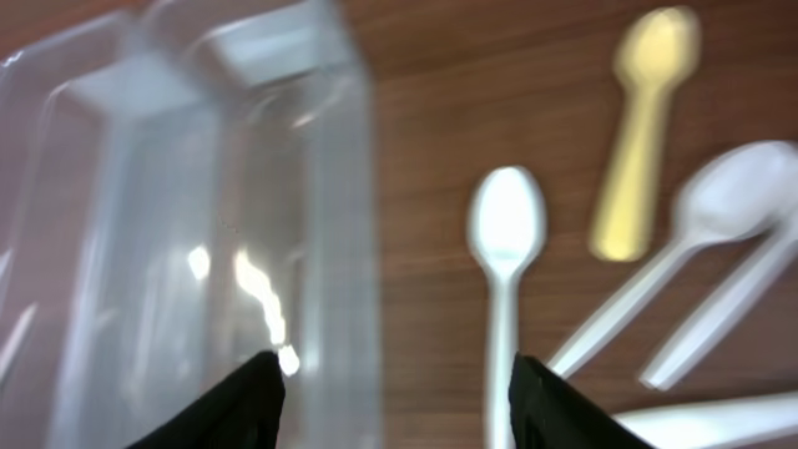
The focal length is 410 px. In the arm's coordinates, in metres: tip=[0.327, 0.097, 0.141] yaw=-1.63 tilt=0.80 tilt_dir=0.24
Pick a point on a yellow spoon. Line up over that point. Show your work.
Yellow spoon: at (657, 54)
Spot straight below the gripper: (472, 366)
Offset right in the picture ≈ 0.126 m
Offset up in the picture ≈ 0.185 m
Picture right, in the arm's axes = (cos(yaw), sin(yaw)) = (cos(-1.63), sin(-1.63)) = (-0.059, -0.998)
Picture up, in the arm's axes = (-sin(yaw), cos(yaw)) = (0.998, -0.059)
Move = offset right * picture right + offset up * picture up = 0.126 * (-0.059, -0.998) + 0.185 * (0.998, -0.059) = (0.177, -0.137) m
Target = tip + move = (0.327, 0.097) + (0.177, -0.137) = (0.504, -0.040) m
Distance to move = sqrt(0.177^2 + (-0.137)^2) = 0.224 m
Lined up before the move (within 0.02 m)? 0.224 >= 0.02, so no
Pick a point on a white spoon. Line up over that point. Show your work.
White spoon: at (508, 210)
Spot straight below the gripper: (472, 366)
Offset right in the picture ≈ 0.028 m
Offset up in the picture ≈ 0.089 m
Picture right, in the arm's axes = (cos(yaw), sin(yaw)) = (cos(-1.63), sin(-1.63)) = (-0.059, -0.998)
Picture up, in the arm's axes = (-sin(yaw), cos(yaw)) = (0.998, -0.059)
Move = offset right * picture right + offset up * picture up = 0.028 * (-0.059, -0.998) + 0.089 * (0.998, -0.059) = (0.087, -0.033) m
Target = tip + move = (0.327, 0.097) + (0.087, -0.033) = (0.414, 0.064) m
Distance to move = sqrt(0.087^2 + (-0.033)^2) = 0.093 m
Lined up before the move (within 0.02 m)? 0.093 >= 0.02, so no
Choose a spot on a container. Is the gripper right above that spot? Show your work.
Container: at (187, 232)
Spot straight below the gripper: (472, 366)
Offset right in the picture ≈ -0.223 m
Offset up in the picture ≈ 0.099 m
Picture right, in the arm's axes = (cos(yaw), sin(yaw)) = (cos(-1.63), sin(-1.63)) = (-0.059, -0.998)
Picture up, in the arm's axes = (-sin(yaw), cos(yaw)) = (0.998, -0.059)
Move = offset right * picture right + offset up * picture up = -0.223 * (-0.059, -0.998) + 0.099 * (0.998, -0.059) = (0.112, 0.217) m
Target = tip + move = (0.327, 0.097) + (0.112, 0.217) = (0.439, 0.314) m
Distance to move = sqrt(0.112^2 + 0.217^2) = 0.244 m
Lined up (within 0.02 m)? 0.244 >= 0.02, so no
